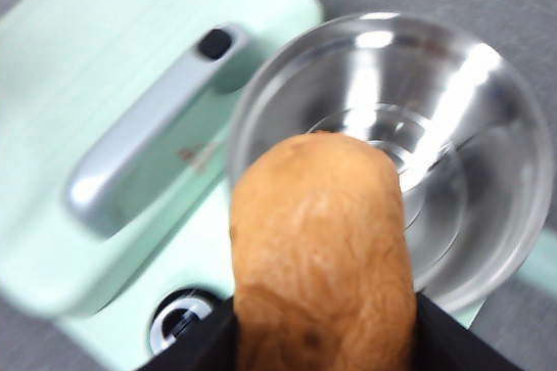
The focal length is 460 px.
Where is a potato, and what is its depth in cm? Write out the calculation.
Position in the image: (323, 282)
Edge pixels: (233, 300), (412, 285)
Apparent size = sqrt((412 - 233)**2 + (300 - 285)**2) = 180 px
Real size ~ 4.1 cm
Depth = focal length * real size / apparent size = 460 * 4.1 / 180 = 10.5 cm
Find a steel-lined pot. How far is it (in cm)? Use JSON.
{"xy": [471, 159], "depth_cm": 26.0}
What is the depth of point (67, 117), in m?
0.275
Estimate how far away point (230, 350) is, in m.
0.104
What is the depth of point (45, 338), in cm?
32.4
